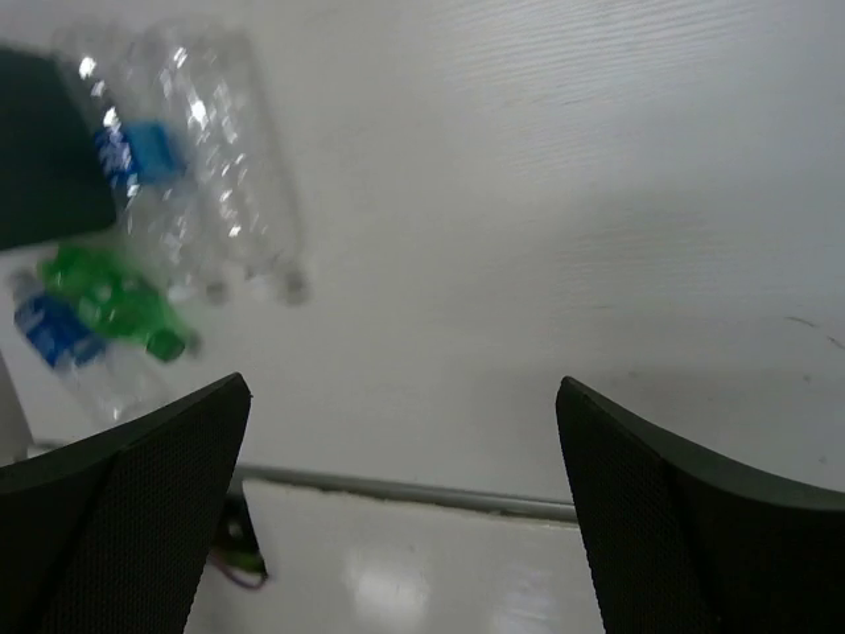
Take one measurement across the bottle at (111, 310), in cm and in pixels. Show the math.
Actual size ~ 6.6 cm
Opposite edges: (94, 330), (142, 278)
Size in the image = sqrt((142 - 94)**2 + (330 - 278)**2) = 71 px
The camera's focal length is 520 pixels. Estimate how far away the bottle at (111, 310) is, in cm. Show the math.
Distance from the camera = focal length * actual size / size in the image = 520 * 6.6 / 71 = 48.3 cm
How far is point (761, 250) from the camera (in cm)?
30.5
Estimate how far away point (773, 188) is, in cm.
29.3
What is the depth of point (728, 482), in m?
0.074
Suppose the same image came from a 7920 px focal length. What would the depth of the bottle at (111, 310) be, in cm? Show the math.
Distance from the camera = focal length * actual size / size in the image = 7920 * 6.6 / 71 = 736.2 cm
